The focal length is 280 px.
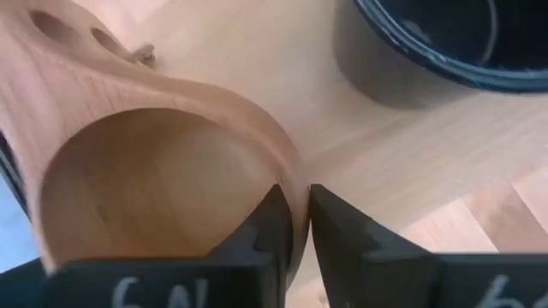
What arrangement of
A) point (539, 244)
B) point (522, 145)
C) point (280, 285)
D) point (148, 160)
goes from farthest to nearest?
point (539, 244) > point (522, 145) > point (148, 160) > point (280, 285)

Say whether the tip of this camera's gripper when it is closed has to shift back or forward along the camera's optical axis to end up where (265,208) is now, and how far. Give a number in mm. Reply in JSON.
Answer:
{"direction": "back", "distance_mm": 28}

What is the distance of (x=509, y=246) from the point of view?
283 millimetres

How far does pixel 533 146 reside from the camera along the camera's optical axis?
14.9 cm

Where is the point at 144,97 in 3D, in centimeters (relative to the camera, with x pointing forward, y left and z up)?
(8.2, 3.8, 1.6)

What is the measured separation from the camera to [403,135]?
0.163 m

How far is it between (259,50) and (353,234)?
142 mm

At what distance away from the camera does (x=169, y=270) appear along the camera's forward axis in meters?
0.034

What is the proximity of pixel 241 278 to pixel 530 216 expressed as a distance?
0.368 m

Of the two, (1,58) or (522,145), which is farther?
(522,145)

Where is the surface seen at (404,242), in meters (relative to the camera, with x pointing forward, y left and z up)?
(0.062, -0.030, -0.020)

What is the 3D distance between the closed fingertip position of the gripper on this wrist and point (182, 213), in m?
0.056

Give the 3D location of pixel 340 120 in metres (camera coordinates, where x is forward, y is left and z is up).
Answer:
(0.170, -0.041, 0.020)

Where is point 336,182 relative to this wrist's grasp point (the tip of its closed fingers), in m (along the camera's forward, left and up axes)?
(0.060, -0.028, 0.000)

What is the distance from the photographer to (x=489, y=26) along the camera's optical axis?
0.508 ft

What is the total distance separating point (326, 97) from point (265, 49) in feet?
0.164

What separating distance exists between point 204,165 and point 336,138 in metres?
0.086

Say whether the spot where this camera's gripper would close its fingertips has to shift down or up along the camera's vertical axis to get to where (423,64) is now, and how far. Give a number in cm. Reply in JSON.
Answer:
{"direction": "up", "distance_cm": 4.6}

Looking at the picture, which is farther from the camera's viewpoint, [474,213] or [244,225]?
[474,213]

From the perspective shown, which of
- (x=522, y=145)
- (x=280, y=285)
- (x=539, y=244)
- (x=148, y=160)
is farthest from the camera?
(x=539, y=244)

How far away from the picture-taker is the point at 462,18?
6.21 inches

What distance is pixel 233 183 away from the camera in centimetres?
12.3

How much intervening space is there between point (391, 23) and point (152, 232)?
0.410 feet

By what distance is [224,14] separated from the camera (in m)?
0.179

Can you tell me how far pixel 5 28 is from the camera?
3.01 inches

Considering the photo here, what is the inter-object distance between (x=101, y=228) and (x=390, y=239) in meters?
0.109
